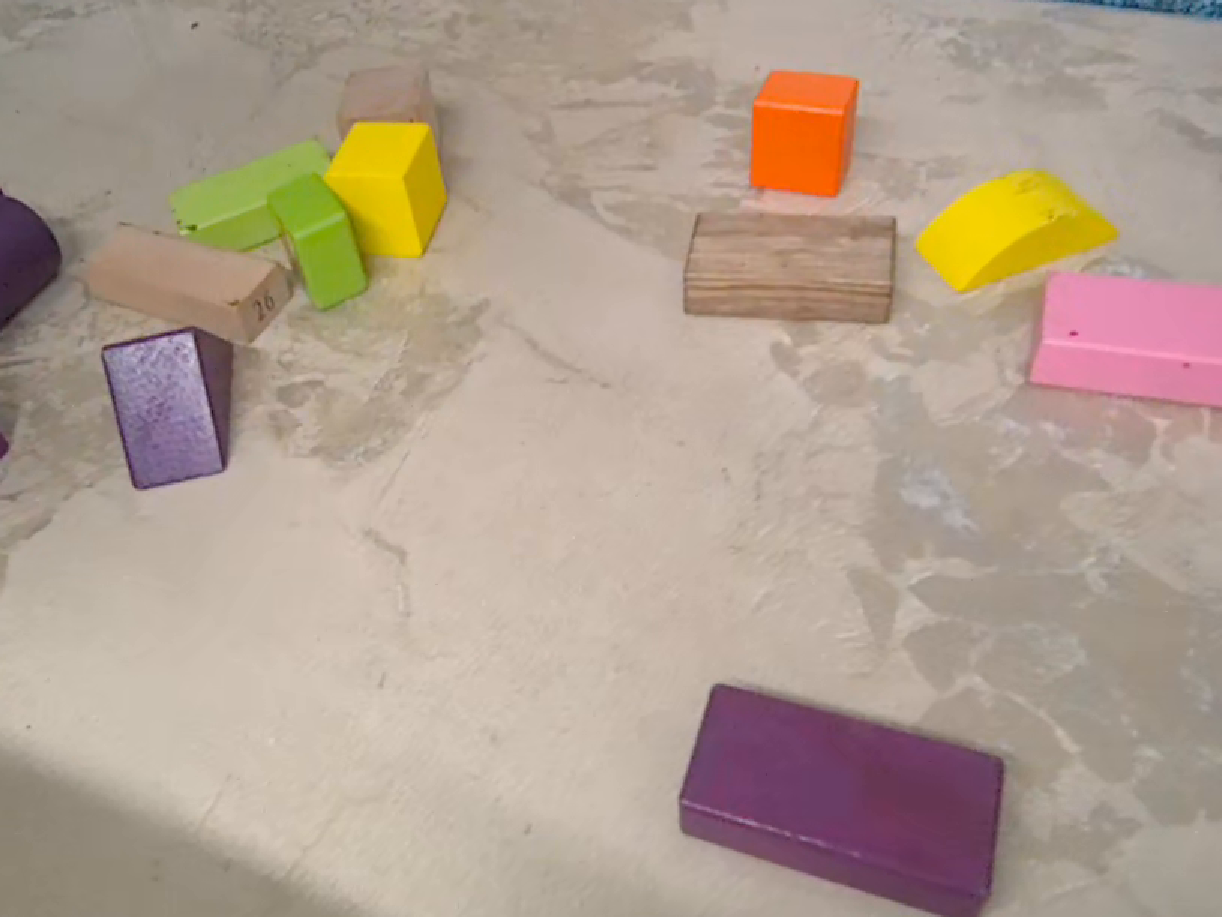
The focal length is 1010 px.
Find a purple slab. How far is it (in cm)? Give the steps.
Position in the image: (848, 802)
Edges: (825, 878), (869, 722)
Size in pixels = √((869 - 825)² + (878 - 722)²) = 162 px
True size ≈ 3.1 cm
Distance from the camera = focal length × true size / size in pixels = 1010 × 3.1 / 162 = 19.3 cm
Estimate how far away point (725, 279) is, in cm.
30.3
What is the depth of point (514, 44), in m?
0.431
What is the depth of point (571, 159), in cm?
37.4
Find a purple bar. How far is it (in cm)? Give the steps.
Position in the image: (168, 375)
Edges: (115, 419), (228, 394)
Size in pixels = √((228 - 115)² + (419 - 394)²) = 116 px
True size ≈ 3.5 cm
Distance from the camera = focal length × true size / size in pixels = 1010 × 3.5 / 116 = 30.5 cm
